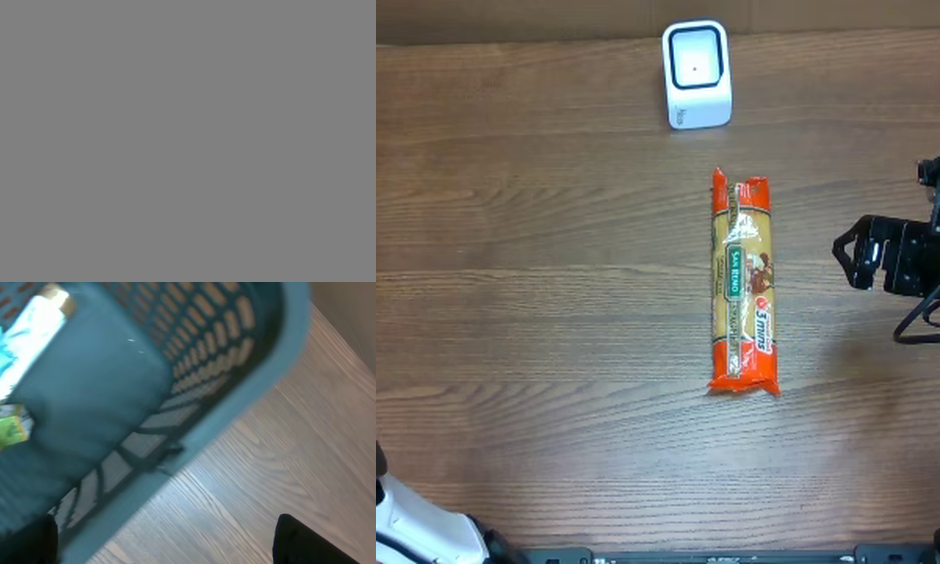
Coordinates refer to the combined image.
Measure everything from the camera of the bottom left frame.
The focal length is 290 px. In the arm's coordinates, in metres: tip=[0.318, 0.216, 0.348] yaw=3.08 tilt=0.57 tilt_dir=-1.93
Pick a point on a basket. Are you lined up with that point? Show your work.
Basket: pixel (266, 358)
Where the gripper would land: (135, 495)
Offset right in the image ≈ 0.084 m
Offset up in the image ≈ 0.089 m
Image right, in the arm's axes = (cos(yaw), sin(yaw)) = (cos(3.08), sin(3.08)) = (-0.998, 0.062)
Image up, in the arm's axes = (-sin(yaw), cos(yaw)) = (-0.062, -0.998)
Move = offset right * image right + offset up * image up = 0.084 * (-0.998, 0.062) + 0.089 * (-0.062, -0.998) = (-0.089, -0.084) m
New position = tip + move = (0.318, 0.216) + (-0.089, -0.084) = (0.229, 0.132) m
Length of the move = sqrt((-0.089)^2 + (-0.084)^2) = 0.122 m
Lined up (within 0.02 m)? 0.122 >= 0.02, so no
